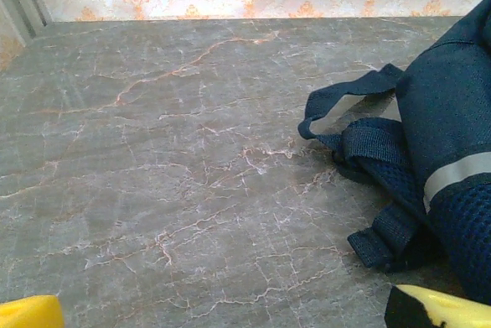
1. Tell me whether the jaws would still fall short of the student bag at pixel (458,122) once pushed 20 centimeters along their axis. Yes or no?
No.
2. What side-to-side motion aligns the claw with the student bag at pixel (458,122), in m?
right by 0.108
